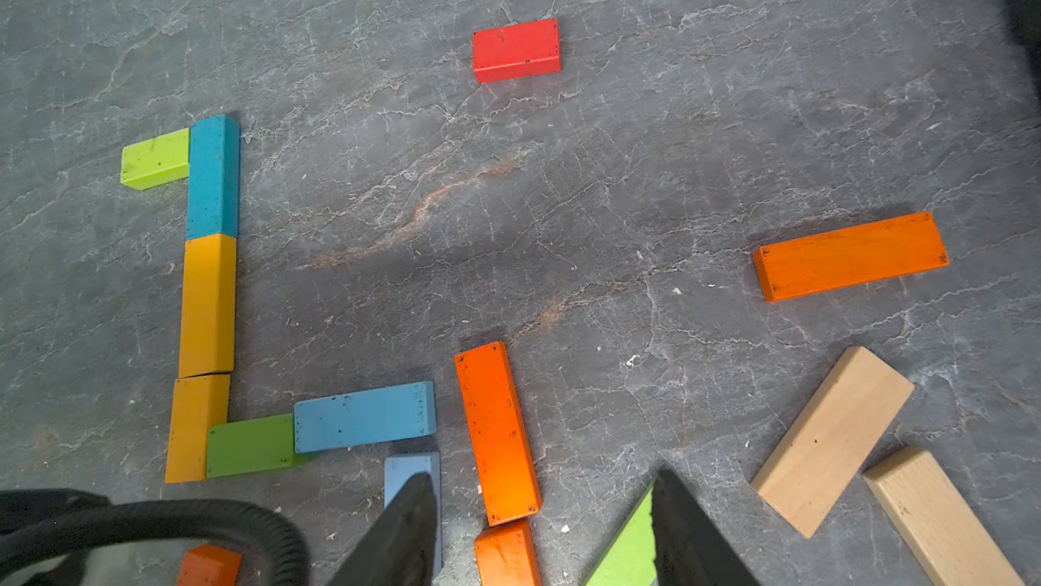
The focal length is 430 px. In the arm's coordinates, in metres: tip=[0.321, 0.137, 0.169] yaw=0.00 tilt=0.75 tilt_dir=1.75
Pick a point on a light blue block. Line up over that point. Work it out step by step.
Light blue block: at (384, 414)
Where the gripper would land: (594, 436)
Gap right in the image ≈ -0.125 m
Gap up in the image ≈ 0.011 m
Image right, in the arm's axes = (cos(yaw), sin(yaw)) = (cos(0.00), sin(0.00)) = (1.000, 0.000)
Image up, in the arm's axes = (-sin(yaw), cos(yaw)) = (0.000, 1.000)
Move = gap right × image right + gap up × image up = -0.125 × (1.000, 0.000) + 0.011 × (0.000, 1.000) = (-0.125, 0.011) m
Target = tip + move = (0.321, 0.137) + (-0.125, 0.011) = (0.196, 0.148) m
Length of the move = √((-0.125)² + 0.011²) = 0.125 m
Lined up before the move (within 0.02 m)? 0.125 ≥ 0.02, so no
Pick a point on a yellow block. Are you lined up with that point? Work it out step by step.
Yellow block: at (202, 393)
Where the gripper would land: (594, 436)
Gap right in the image ≈ -0.256 m
Gap up in the image ≈ 0.021 m
Image right, in the arm's axes = (cos(yaw), sin(yaw)) = (cos(0.00), sin(0.00)) = (1.000, 0.000)
Image up, in the arm's axes = (-sin(yaw), cos(yaw)) = (0.000, 1.000)
Move = gap right × image right + gap up × image up = -0.256 × (1.000, 0.000) + 0.021 × (0.000, 1.000) = (-0.256, 0.021) m
Target = tip + move = (0.321, 0.137) + (-0.256, 0.021) = (0.065, 0.158) m
Length of the move = √((-0.256)² + 0.021²) = 0.257 m
Lined up (within 0.02 m)? 0.257 ≥ 0.02, so no
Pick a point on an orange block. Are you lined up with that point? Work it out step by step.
Orange block: at (895, 248)
Where the gripper would land: (594, 436)
Gap right in the image ≈ 0.164 m
Gap up in the image ≈ 0.094 m
Image right, in the arm's axes = (cos(yaw), sin(yaw)) = (cos(0.00), sin(0.00)) = (1.000, 0.000)
Image up, in the arm's axes = (-sin(yaw), cos(yaw)) = (0.000, 1.000)
Move = gap right × image right + gap up × image up = 0.164 × (1.000, 0.000) + 0.094 × (0.000, 1.000) = (0.164, 0.094) m
Target = tip + move = (0.321, 0.137) + (0.164, 0.094) = (0.485, 0.231) m
Length of the move = √(0.164² + 0.094²) = 0.189 m
Lined up (within 0.02 m)? 0.189 ≥ 0.02, so no
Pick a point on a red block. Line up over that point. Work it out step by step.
Red block: at (519, 49)
Where the gripper would land: (594, 436)
Gap right in the image ≈ -0.044 m
Gap up in the image ≈ 0.234 m
Image right, in the arm's axes = (cos(yaw), sin(yaw)) = (cos(0.00), sin(0.00)) = (1.000, 0.000)
Image up, in the arm's axes = (-sin(yaw), cos(yaw)) = (0.000, 1.000)
Move = gap right × image right + gap up × image up = -0.044 × (1.000, 0.000) + 0.234 × (0.000, 1.000) = (-0.044, 0.234) m
Target = tip + move = (0.321, 0.137) + (-0.044, 0.234) = (0.277, 0.371) m
Length of the move = √((-0.044)² + 0.234²) = 0.238 m
Lined up before the move (within 0.02 m)? 0.238 ≥ 0.02, so no
